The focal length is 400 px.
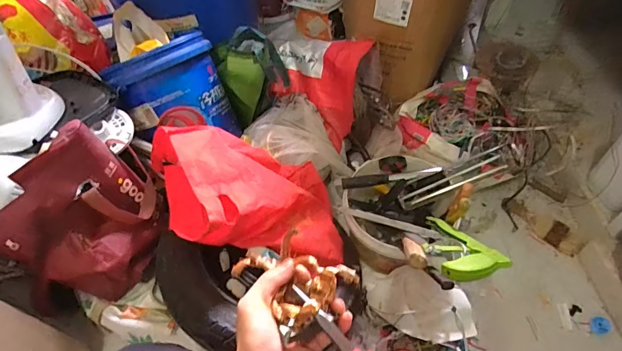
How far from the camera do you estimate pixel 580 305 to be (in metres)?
0.808

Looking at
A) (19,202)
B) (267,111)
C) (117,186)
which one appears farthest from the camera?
(267,111)

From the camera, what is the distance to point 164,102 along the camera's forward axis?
0.846m

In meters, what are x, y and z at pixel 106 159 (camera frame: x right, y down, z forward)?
(-0.329, -0.026, 0.640)

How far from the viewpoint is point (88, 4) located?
1.265 m

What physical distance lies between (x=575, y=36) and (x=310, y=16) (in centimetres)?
79.0

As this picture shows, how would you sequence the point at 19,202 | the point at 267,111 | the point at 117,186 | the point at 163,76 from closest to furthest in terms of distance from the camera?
the point at 19,202
the point at 117,186
the point at 163,76
the point at 267,111

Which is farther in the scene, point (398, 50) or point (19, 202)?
point (398, 50)

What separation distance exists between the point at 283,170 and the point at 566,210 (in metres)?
0.656

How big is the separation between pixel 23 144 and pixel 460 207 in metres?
0.757

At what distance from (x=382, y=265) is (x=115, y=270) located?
50.7cm

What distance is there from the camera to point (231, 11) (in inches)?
42.02

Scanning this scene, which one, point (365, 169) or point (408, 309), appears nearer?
point (408, 309)

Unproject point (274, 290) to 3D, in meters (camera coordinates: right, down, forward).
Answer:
(-0.036, 0.113, 0.393)

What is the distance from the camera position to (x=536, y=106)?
102.4 cm

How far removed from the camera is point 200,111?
87.3 centimetres

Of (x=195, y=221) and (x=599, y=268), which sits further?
(x=599, y=268)

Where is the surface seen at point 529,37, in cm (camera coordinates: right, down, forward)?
(67.4, -42.5, 122.6)

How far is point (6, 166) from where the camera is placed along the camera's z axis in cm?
66.0

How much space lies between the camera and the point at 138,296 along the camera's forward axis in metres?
0.747

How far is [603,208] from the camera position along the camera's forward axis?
833 millimetres

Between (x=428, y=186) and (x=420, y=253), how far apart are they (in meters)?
0.263

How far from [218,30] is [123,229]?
606 millimetres
